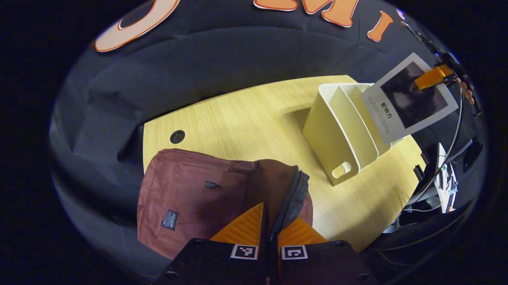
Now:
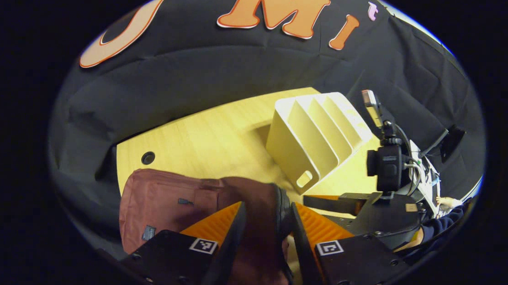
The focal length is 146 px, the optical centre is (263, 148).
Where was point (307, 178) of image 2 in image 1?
[344, 170]
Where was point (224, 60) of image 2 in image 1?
[262, 40]
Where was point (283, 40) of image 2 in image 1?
[322, 26]
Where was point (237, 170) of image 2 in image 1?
[272, 154]
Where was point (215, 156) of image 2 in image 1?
[249, 138]
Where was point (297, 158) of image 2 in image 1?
[337, 147]
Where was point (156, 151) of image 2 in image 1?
[186, 130]
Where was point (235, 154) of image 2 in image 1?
[271, 137]
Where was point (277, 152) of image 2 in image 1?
[316, 139]
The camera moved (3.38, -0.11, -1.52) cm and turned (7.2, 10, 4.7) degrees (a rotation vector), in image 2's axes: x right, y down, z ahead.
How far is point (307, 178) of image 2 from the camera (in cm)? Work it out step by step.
Match in image 1: (344, 170)
Lens distortion: too large to triangulate
Estimated depth: about 40.8 cm
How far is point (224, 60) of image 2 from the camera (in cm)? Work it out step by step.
Match in image 1: (262, 40)
Lens distortion: too large to triangulate
Estimated depth: about 37.0 cm
